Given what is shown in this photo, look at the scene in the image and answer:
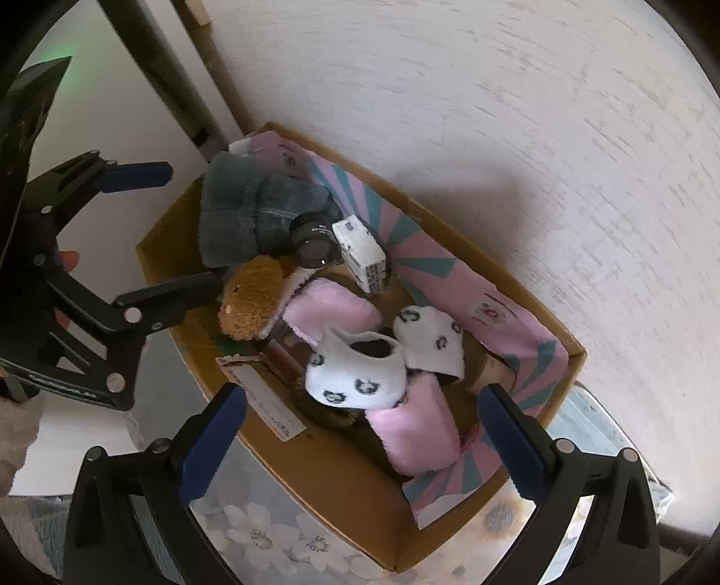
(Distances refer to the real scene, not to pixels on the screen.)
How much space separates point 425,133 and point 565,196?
0.088 metres

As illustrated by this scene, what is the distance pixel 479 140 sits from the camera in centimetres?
11.4

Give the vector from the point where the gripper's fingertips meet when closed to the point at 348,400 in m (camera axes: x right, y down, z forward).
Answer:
(-0.006, 0.021, 0.029)

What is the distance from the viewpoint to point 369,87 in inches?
5.31

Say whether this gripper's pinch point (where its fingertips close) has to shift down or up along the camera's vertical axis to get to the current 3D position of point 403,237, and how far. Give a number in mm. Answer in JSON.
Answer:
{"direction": "up", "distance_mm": 83}

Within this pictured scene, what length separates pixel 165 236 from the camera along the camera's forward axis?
0.703 ft

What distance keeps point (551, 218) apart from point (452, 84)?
0.276 ft

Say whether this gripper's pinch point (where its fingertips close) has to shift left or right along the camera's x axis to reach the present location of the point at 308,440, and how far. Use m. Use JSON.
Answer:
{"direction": "left", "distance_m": 0.033}

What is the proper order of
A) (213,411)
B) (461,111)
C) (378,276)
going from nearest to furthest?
(213,411)
(461,111)
(378,276)

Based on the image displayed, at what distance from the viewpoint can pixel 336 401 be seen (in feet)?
0.520

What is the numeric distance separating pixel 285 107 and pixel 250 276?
17.2cm

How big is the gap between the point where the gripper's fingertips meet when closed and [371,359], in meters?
0.028

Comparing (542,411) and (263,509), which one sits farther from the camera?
(263,509)

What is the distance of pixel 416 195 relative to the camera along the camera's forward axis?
191 millimetres

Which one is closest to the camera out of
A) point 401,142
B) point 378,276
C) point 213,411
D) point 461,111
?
point 213,411

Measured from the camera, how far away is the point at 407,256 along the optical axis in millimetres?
198

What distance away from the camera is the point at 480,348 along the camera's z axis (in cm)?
20.0

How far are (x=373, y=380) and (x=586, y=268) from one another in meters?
0.139

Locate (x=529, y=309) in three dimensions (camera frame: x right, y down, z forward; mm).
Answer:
(105, 4, 145)

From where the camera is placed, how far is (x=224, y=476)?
0.218 metres

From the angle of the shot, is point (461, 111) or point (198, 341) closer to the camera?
point (461, 111)

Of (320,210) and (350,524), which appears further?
(320,210)

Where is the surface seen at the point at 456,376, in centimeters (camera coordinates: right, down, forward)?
(7.0, 5.1, 18.0)

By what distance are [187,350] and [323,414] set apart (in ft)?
0.337

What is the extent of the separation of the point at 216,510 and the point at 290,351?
0.671ft

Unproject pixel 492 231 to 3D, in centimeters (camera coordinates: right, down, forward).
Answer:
(8.7, -4.6, 15.9)

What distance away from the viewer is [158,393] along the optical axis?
0.254 m
